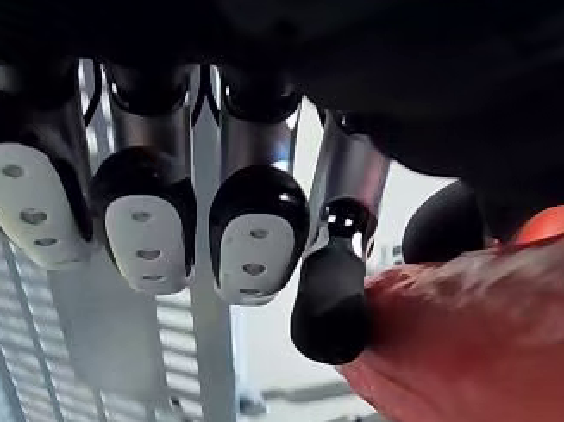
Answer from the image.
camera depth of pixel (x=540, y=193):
6.9 cm.
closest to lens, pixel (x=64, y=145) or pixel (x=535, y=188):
Pixel (x=535, y=188).
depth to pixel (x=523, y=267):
7.9 cm.
